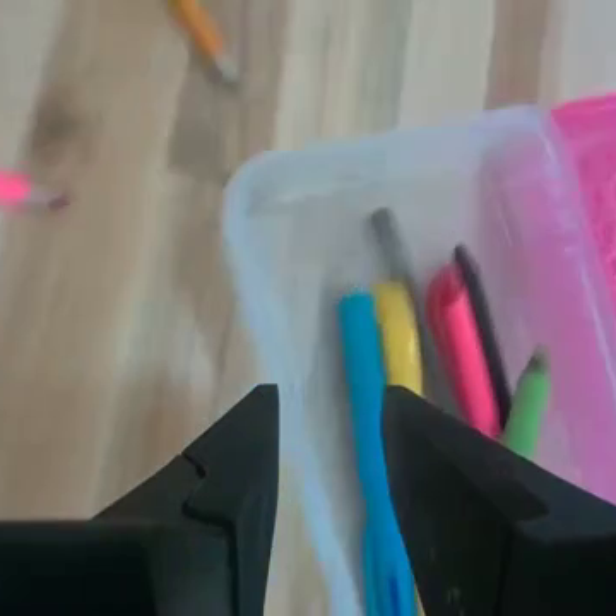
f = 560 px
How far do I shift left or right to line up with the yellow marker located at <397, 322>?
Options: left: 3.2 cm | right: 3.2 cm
right: 3.2 cm
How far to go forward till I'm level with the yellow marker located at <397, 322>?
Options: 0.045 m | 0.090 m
0.090 m
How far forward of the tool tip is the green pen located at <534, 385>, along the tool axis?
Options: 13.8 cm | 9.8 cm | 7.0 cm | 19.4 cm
9.8 cm
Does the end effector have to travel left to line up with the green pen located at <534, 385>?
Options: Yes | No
No
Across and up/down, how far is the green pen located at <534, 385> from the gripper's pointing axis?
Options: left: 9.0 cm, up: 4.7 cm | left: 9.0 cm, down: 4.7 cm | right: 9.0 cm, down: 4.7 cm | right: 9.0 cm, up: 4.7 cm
right: 9.0 cm, down: 4.7 cm
